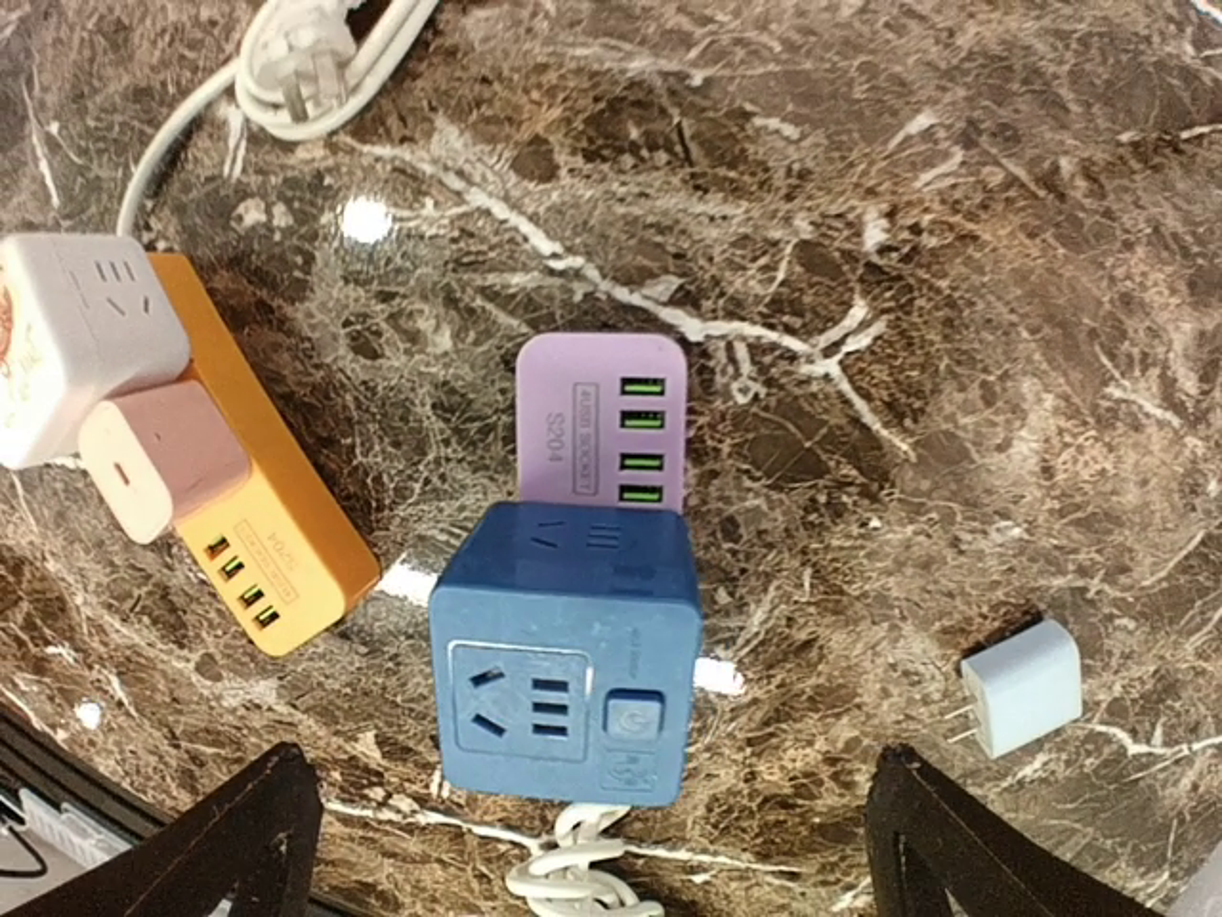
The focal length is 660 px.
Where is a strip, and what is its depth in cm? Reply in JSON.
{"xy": [602, 409], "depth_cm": 18.6}
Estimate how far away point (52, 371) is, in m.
0.134
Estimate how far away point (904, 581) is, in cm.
21.9
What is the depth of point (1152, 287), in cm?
18.5
